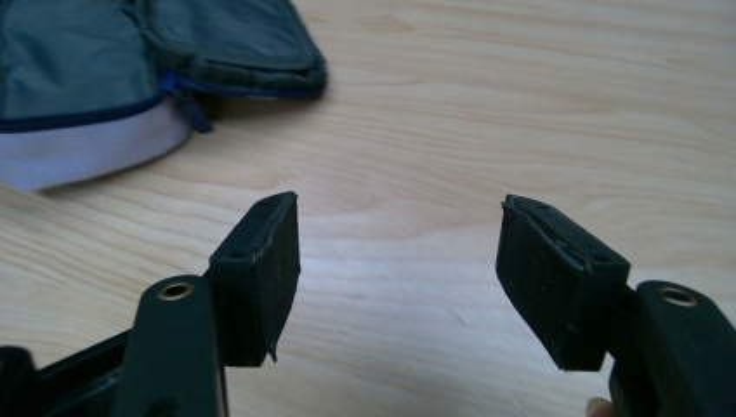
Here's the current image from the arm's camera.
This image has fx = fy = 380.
Relative to pixel (x=573, y=376), the case near (x=131, y=79) is further back by 100 mm.
A string stretched from the case near (x=131, y=79) to pixel (x=493, y=254) would measure 242 mm.
In camera coordinates, pixel (x=596, y=287) has a depth of 69 mm.
Seen from the camera, pixel (x=335, y=393) lies at a depth of 138 mm.
Pixel (x=493, y=254) lies at roughly 169 mm from the camera.
Between pixel (x=316, y=106) and pixel (x=148, y=186), the lens is nearest to pixel (x=148, y=186).
Pixel (x=150, y=152) and pixel (x=148, y=186) sit about 19 mm from each other.
The actual distance between pixel (x=316, y=106) and pixel (x=573, y=376) is close to 188 mm.
